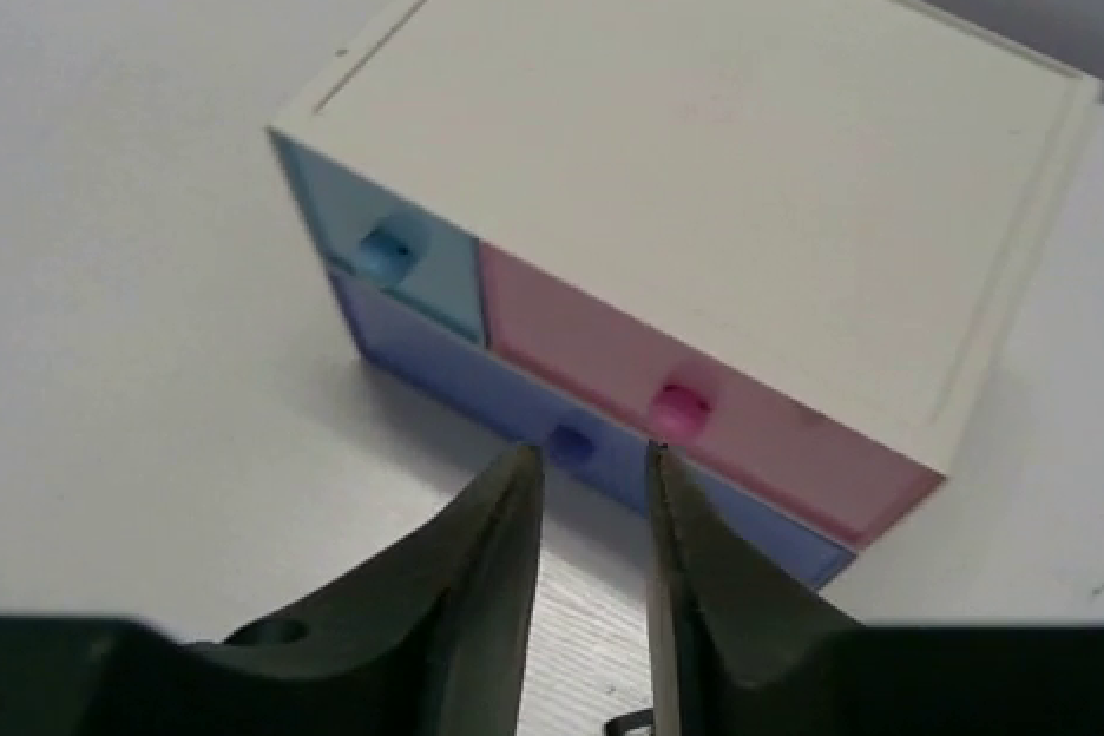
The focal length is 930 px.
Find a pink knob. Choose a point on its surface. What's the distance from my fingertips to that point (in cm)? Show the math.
Where the fingertips would meet: at (591, 468), depth ≈ 14.9 cm
Pink knob: at (680, 411), depth ≈ 28.8 cm
Ahead = object depth − fingertip depth = 28.8 − 14.9 = 13.9 cm
Right of the fingertips ≈ 2.2 cm
Down from the fingertips ≈ -0.2 cm
Distance = √(ahead² + right² + down²) = √(13.9² + 2.2² + (-0.2)²) = 14.1 cm
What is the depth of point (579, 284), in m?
0.27
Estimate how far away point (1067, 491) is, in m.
0.43
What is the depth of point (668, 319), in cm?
26.7
